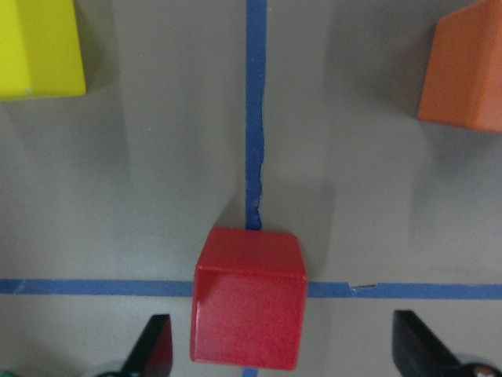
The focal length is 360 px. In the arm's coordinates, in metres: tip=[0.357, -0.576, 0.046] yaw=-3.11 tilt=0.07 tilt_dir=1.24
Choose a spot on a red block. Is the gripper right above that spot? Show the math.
Red block: pixel (249, 286)
Where the gripper would land: (279, 321)
Gap right in the image ≈ -0.012 m
Gap up in the image ≈ 0.017 m
Image right, in the arm's axes = (cos(yaw), sin(yaw)) = (cos(-3.11), sin(-3.11)) = (-1.000, -0.032)
Image up, in the arm's axes = (-sin(yaw), cos(yaw)) = (0.032, -1.000)
Move = gap right × image right + gap up × image up = -0.012 × (-1.000, -0.032) + 0.017 × (0.032, -1.000) = (0.013, -0.017) m
Goal = tip + move = (0.357, -0.576) + (0.013, -0.017) = (0.370, -0.593) m
Length of the move = √(0.013² + (-0.017)²) = 0.021 m
Lined up (within 0.02 m)? 0.021 ≥ 0.02, so no
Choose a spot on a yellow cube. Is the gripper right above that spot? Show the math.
Yellow cube: pixel (41, 59)
Where the gripper would land: (279, 321)
Gap right in the image ≈ -0.095 m
Gap up in the image ≈ 0.114 m
Image right, in the arm's axes = (cos(yaw), sin(yaw)) = (cos(-3.11), sin(-3.11)) = (-1.000, -0.032)
Image up, in the arm's axes = (-sin(yaw), cos(yaw)) = (0.032, -1.000)
Move = gap right × image right + gap up × image up = -0.095 × (-1.000, -0.032) + 0.114 × (0.032, -1.000) = (0.099, -0.111) m
Goal = tip + move = (0.357, -0.576) + (0.099, -0.111) = (0.456, -0.687) m
Length of the move = √(0.099² + (-0.111)²) = 0.149 m
Lined up (within 0.02 m)? 0.149 ≥ 0.02, so no
